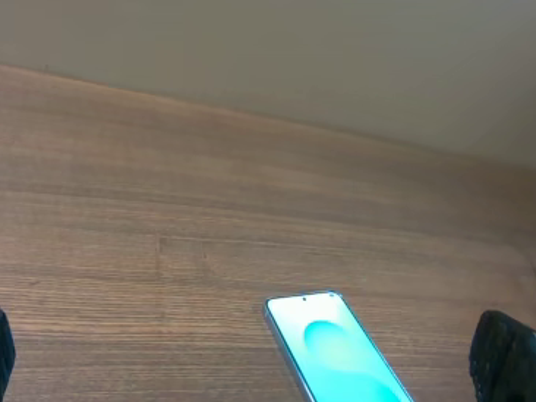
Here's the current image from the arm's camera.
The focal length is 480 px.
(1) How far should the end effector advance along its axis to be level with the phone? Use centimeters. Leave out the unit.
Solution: 13.8
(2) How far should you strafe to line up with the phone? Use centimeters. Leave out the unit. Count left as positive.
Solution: -6.8
